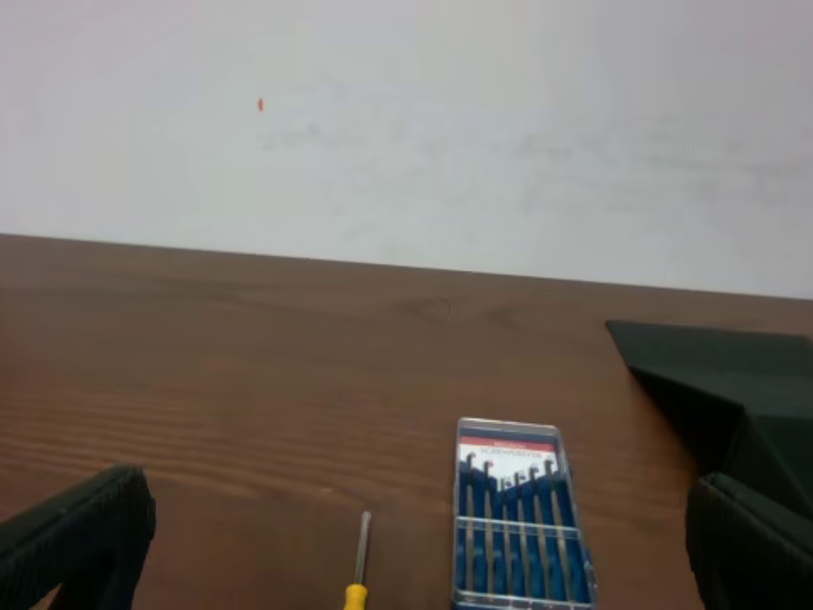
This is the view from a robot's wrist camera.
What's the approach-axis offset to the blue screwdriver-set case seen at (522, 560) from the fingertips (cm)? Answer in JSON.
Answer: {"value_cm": 12.4}
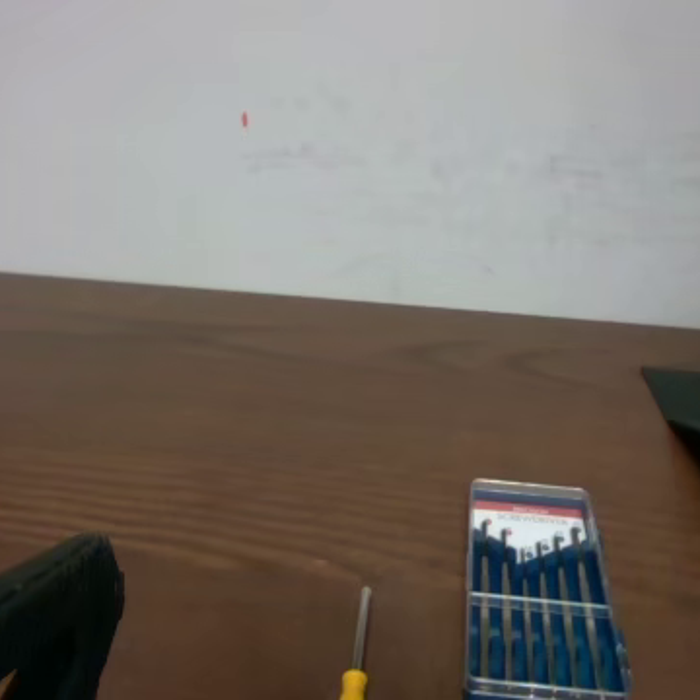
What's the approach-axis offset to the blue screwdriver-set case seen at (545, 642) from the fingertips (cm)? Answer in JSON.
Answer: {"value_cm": 12.4}
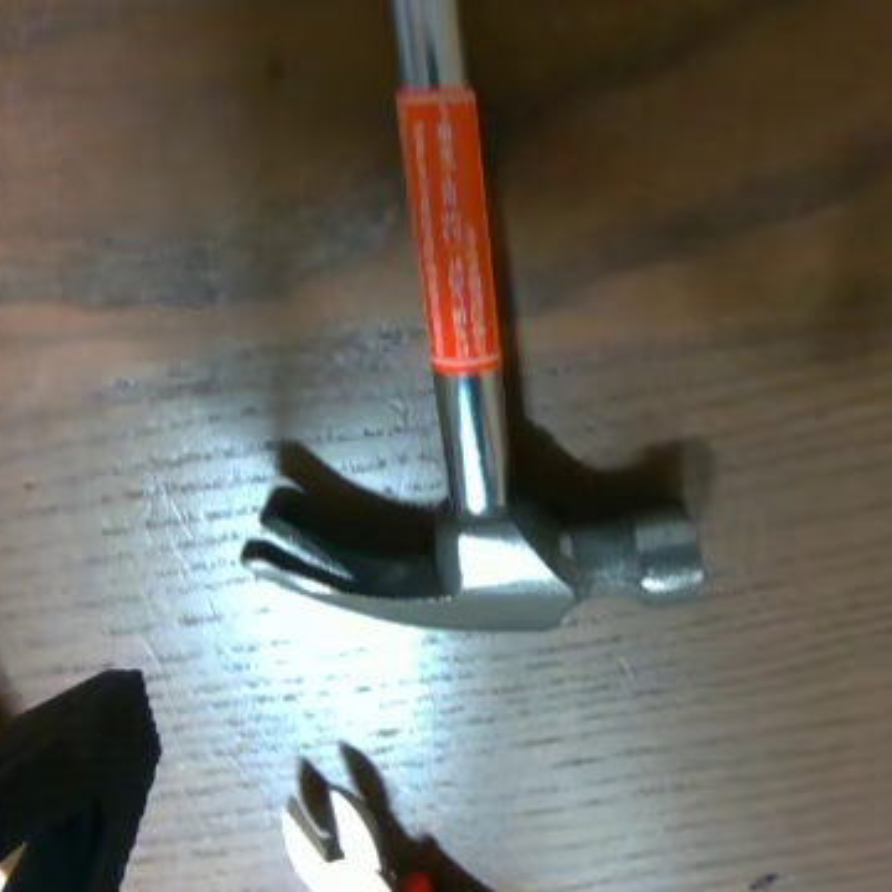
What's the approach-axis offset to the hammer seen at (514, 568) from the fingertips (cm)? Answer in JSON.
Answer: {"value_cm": 2.8}
